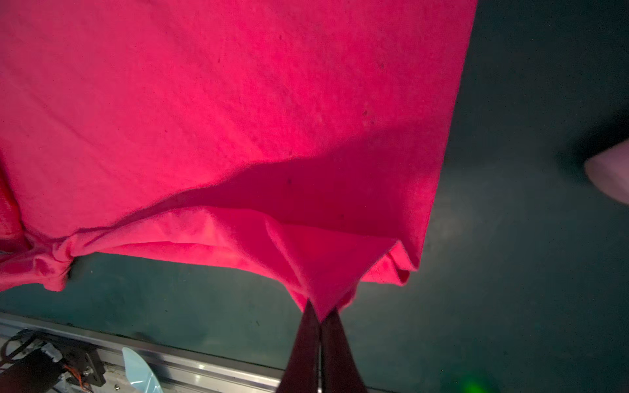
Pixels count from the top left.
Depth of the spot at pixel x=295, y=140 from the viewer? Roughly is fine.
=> 16 centimeters
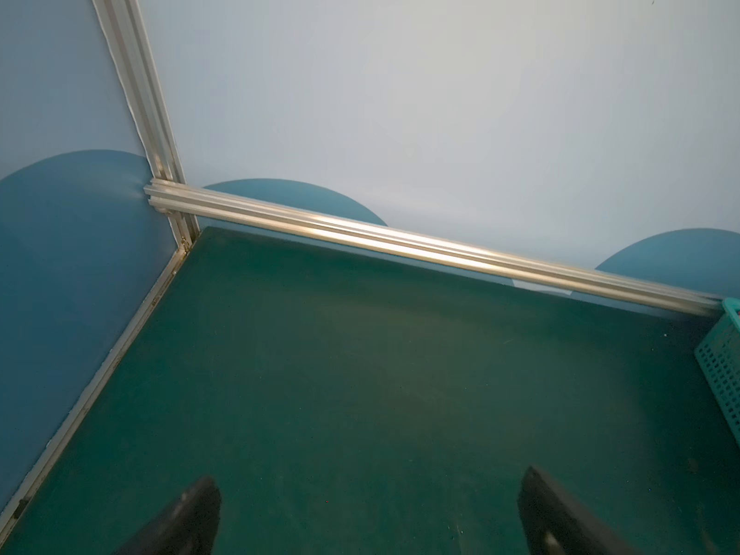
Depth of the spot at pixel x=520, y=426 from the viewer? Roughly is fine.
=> 43 centimeters
